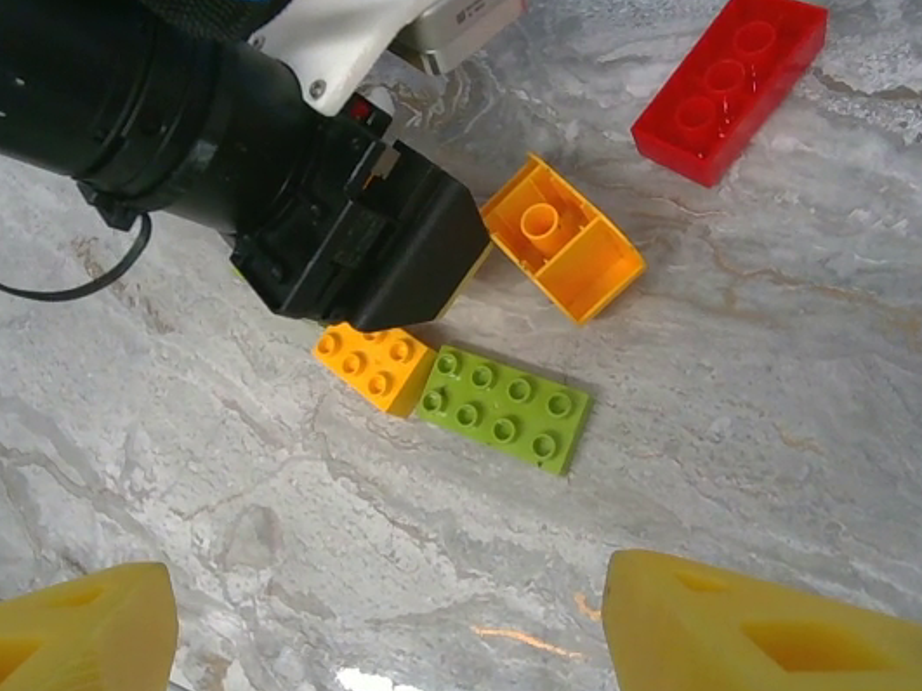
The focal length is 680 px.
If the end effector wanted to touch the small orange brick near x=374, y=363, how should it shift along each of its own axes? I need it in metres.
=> 0.003 metres left; 0.059 metres down; 0.178 metres forward
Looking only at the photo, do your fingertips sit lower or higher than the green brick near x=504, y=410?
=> lower
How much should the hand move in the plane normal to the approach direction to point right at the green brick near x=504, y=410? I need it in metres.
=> 0.046 metres right; 0.065 metres down
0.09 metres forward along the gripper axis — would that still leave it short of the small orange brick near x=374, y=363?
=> yes
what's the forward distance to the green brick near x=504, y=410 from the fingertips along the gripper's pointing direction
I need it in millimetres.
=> ~150 millimetres
